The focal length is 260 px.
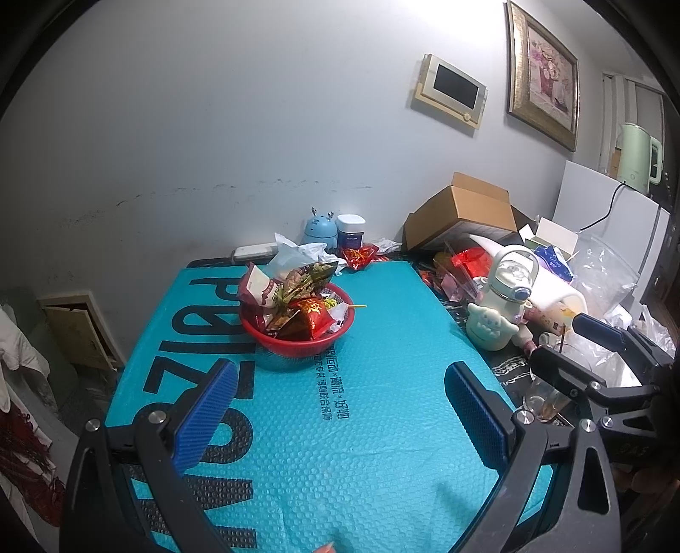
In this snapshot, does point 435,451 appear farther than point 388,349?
No

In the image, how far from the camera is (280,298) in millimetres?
360

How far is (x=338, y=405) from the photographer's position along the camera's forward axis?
0.321 meters

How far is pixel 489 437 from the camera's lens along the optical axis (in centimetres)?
6.8

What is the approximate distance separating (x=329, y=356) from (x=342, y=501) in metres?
0.222

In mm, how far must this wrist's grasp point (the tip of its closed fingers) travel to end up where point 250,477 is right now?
220

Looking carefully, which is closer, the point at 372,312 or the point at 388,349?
the point at 388,349

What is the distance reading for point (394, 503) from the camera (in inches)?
8.14

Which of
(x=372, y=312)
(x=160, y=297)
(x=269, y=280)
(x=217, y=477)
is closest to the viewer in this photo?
(x=217, y=477)

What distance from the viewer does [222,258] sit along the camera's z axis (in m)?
0.639

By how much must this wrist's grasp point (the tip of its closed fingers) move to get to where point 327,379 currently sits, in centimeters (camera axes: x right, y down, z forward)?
(-1.6, 9.6, 22.7)

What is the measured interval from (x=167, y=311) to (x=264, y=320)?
23.3 cm

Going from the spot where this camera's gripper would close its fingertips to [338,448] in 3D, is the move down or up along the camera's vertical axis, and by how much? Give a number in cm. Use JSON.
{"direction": "down", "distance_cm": 15.5}

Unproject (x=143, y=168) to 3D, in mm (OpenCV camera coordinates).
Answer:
(-500, -304, 475)

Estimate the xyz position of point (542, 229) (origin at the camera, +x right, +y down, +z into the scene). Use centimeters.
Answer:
(56.1, -16.1, 54.8)

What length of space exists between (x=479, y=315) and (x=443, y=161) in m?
0.498

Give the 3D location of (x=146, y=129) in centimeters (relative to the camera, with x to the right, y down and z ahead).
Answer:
(-47.6, -39.1, 42.5)

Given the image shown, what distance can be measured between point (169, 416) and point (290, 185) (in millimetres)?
625

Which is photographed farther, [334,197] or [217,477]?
[334,197]

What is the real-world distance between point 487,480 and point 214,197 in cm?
76.9

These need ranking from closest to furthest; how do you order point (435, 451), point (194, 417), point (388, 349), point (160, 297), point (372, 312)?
point (194, 417), point (435, 451), point (388, 349), point (372, 312), point (160, 297)

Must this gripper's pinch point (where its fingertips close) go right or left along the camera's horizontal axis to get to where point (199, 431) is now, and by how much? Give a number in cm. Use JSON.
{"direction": "left", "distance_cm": 4.9}

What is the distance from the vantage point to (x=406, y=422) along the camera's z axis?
0.987 ft

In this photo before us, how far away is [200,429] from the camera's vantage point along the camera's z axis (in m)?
0.074

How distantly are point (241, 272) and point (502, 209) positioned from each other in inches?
26.95

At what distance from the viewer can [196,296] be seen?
484mm

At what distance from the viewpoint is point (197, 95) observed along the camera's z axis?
42.3 cm
